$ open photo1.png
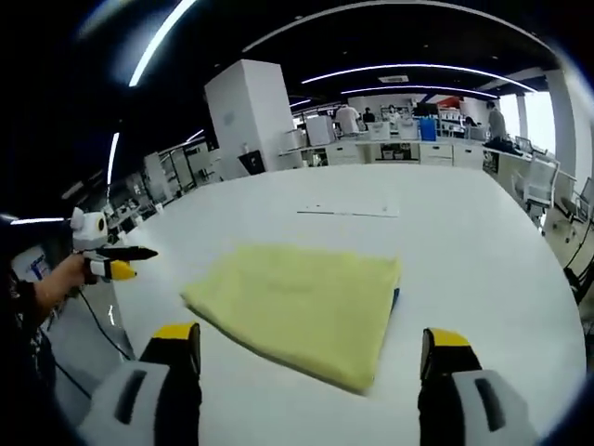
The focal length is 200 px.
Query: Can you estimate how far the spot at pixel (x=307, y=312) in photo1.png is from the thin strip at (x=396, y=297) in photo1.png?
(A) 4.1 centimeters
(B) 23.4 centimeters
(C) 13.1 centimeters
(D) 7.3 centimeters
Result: C
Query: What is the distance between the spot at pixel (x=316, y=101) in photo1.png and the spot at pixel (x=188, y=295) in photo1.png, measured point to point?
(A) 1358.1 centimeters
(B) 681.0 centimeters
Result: B
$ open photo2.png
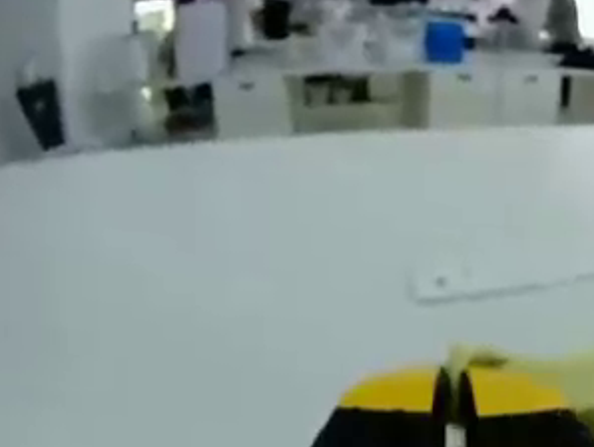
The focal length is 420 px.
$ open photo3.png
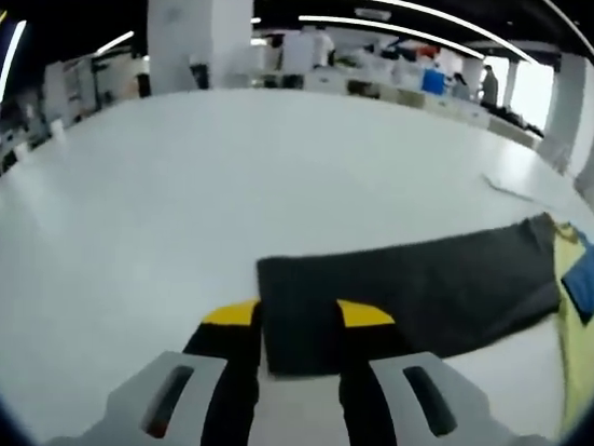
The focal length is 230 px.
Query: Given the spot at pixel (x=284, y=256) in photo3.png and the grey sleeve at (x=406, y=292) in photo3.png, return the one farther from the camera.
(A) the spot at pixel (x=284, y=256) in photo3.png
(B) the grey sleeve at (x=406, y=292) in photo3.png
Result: A
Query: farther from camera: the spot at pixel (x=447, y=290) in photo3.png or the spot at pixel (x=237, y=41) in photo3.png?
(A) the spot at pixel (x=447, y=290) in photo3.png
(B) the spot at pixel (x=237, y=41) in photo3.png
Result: B
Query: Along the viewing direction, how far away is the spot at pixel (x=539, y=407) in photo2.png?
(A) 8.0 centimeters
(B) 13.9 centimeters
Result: A
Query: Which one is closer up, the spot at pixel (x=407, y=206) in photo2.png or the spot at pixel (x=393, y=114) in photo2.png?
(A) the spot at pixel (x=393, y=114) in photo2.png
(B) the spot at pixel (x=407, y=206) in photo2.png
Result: B
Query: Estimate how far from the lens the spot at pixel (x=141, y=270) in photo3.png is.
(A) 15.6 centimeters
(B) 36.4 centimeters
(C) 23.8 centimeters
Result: A
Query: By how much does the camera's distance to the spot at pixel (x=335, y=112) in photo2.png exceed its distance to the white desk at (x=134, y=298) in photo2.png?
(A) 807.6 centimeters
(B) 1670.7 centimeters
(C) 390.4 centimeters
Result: C
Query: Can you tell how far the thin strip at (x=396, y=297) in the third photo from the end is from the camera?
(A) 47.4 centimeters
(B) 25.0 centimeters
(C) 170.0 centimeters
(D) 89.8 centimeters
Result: B
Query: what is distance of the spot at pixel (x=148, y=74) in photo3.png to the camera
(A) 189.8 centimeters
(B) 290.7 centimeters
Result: A
